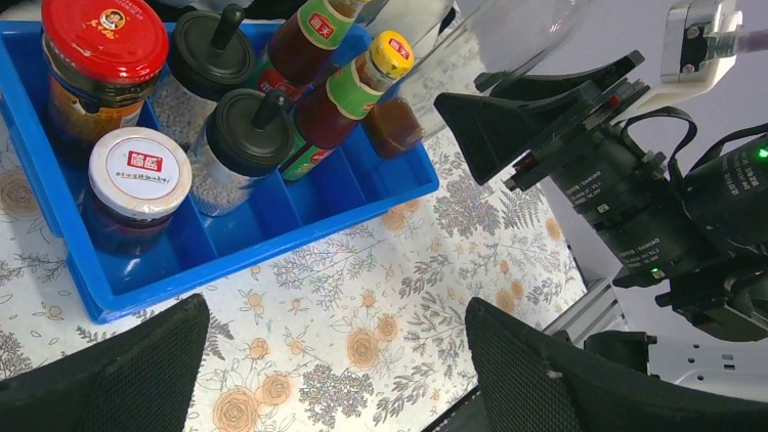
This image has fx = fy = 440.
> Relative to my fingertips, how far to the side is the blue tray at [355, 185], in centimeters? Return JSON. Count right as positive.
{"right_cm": 1.3}
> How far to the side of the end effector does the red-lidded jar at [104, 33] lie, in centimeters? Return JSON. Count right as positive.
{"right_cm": -13.4}
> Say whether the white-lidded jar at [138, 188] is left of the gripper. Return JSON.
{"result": true}
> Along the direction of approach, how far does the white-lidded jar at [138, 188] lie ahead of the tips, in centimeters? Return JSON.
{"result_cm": 12.3}
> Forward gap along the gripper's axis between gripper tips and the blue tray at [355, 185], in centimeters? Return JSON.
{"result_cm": 24.4}
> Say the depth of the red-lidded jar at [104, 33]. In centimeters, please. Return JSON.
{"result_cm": 24.8}
